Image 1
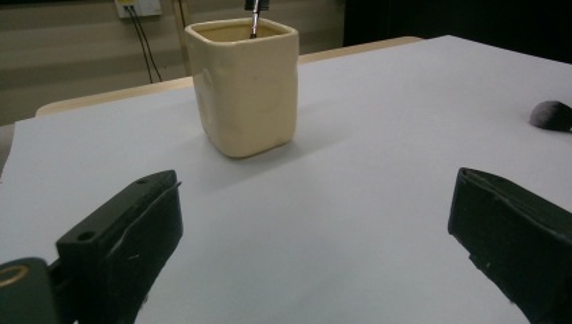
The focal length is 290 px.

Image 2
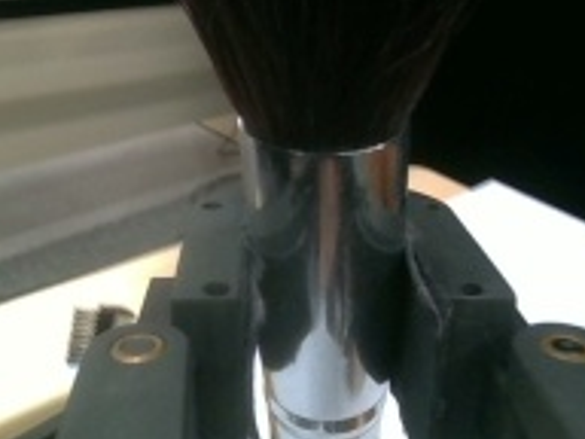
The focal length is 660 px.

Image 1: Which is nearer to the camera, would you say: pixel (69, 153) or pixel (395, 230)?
pixel (395, 230)

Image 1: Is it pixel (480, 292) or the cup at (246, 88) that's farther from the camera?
the cup at (246, 88)

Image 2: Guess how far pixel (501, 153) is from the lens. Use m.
approximately 1.328 m

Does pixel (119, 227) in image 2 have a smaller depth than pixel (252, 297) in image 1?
no

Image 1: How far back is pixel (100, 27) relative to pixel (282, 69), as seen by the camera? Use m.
approximately 0.939 m

